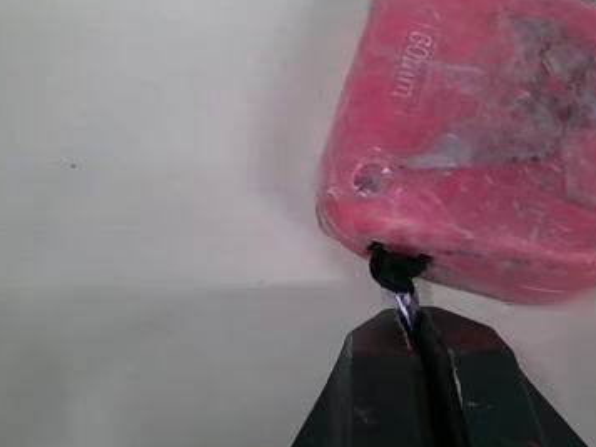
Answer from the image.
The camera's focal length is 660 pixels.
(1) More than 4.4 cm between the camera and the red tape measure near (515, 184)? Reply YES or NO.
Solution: YES.
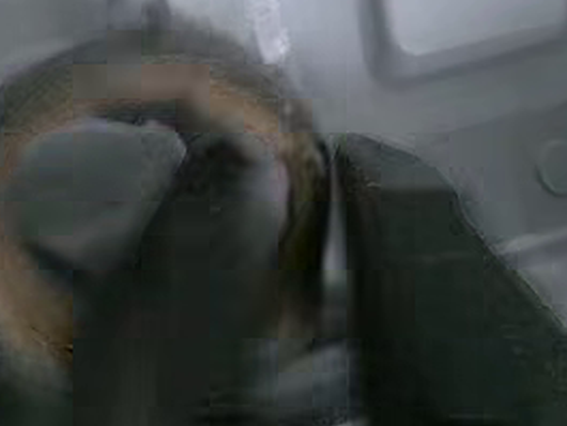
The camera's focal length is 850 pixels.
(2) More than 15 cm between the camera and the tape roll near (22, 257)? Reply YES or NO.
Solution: NO.
